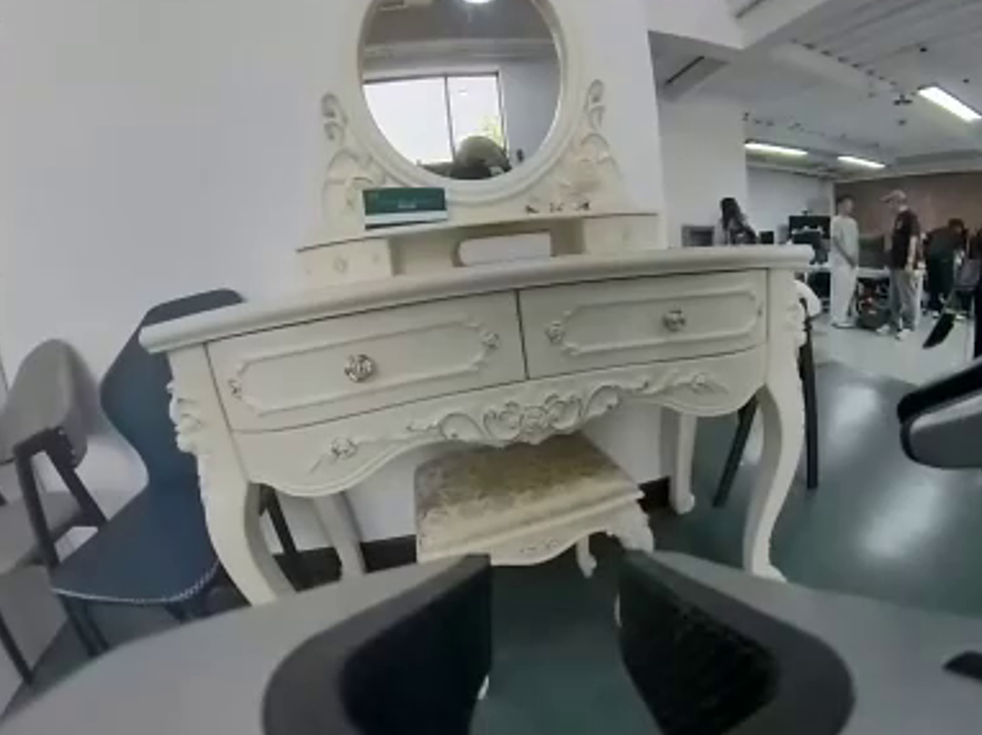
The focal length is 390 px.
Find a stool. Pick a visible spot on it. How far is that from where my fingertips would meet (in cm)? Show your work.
Where the fingertips would meet: at (577, 550), depth: about 11.0 cm
Stool: at (517, 502), depth: about 54.2 cm
Ahead = object depth - fingertip depth = 54.2 - 11.0 = 43.2 cm
Right of the fingertips: about -5.5 cm
Down from the fingertips: about 13.5 cm
Distance = sqrt(ahead^2 + right^2 + down^2) = sqrt(43.2^2 + (-5.5)^2 + 13.5^2) = 45.6 cm
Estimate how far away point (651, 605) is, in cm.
7.9
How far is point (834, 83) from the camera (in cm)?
219.1
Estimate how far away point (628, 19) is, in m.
0.694
